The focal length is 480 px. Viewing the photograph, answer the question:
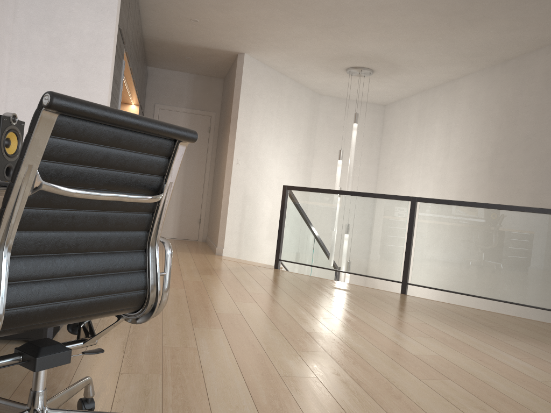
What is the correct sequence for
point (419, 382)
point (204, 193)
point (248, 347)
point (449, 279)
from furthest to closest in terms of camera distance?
point (204, 193) → point (449, 279) → point (248, 347) → point (419, 382)

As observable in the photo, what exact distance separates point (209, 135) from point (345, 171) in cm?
244

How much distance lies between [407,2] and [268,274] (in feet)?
9.85

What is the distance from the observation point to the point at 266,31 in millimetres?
5410

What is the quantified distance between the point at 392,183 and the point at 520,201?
2967 millimetres

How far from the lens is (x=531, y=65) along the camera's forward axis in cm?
511

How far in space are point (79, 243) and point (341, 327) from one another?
2366mm

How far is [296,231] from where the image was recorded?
220 inches

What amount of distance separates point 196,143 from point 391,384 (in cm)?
608

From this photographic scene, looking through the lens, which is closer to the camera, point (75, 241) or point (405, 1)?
point (75, 241)

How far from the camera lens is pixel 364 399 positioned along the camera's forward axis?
2061mm

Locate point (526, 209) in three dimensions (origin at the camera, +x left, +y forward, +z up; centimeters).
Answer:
(-228, 433, -3)

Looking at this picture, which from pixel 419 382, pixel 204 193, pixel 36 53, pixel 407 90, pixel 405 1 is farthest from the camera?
pixel 204 193

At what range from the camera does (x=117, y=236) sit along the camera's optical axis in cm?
132

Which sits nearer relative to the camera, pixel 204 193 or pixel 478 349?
pixel 478 349

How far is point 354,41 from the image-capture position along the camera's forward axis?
5.41 metres

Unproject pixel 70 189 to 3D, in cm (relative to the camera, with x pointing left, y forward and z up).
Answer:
(47, 108, 4)

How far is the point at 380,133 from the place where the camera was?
8505mm

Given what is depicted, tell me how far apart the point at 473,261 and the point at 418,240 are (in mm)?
555

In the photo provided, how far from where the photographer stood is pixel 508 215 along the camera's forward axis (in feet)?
14.5

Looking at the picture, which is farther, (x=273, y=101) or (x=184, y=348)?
(x=273, y=101)

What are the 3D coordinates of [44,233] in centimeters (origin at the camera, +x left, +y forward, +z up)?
(55, 114, -6)

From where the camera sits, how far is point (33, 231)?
1.11 meters
